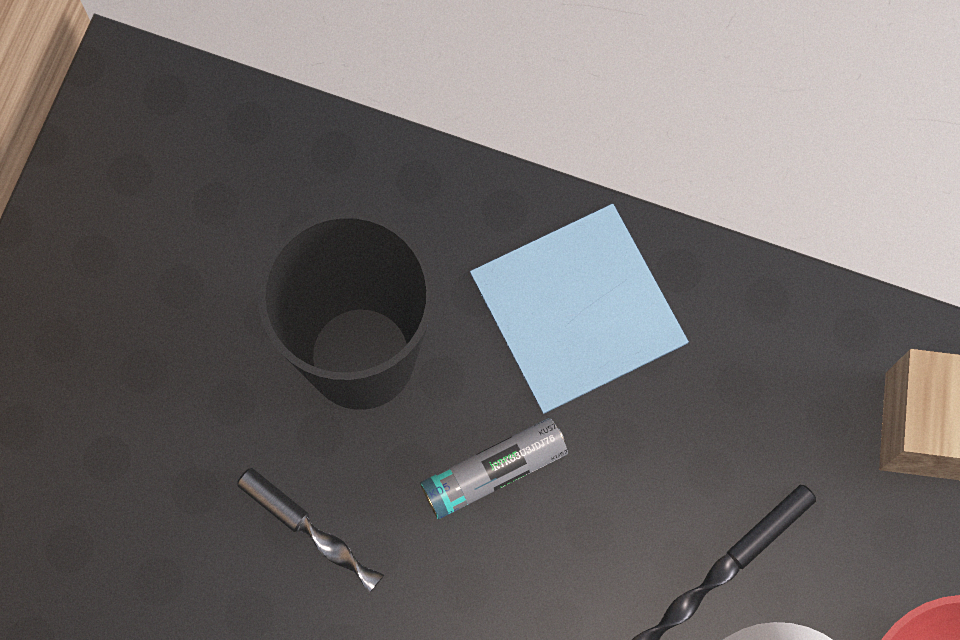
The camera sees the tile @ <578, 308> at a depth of 79.1 centimeters.
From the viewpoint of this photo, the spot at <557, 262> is 79.7 centimeters away.
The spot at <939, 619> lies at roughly 74.4 centimeters from the camera.
